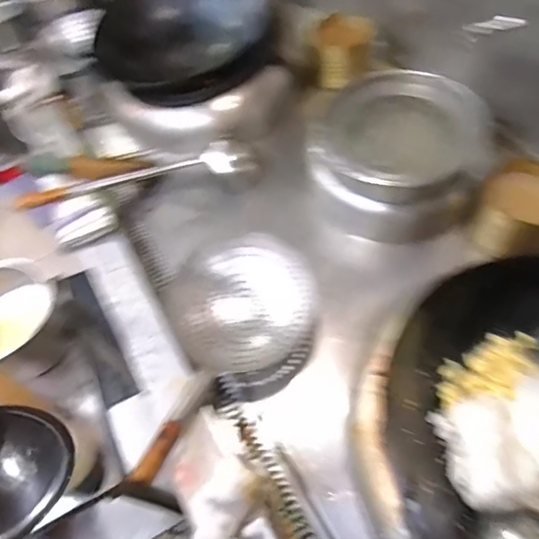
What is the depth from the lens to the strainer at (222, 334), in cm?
83.2
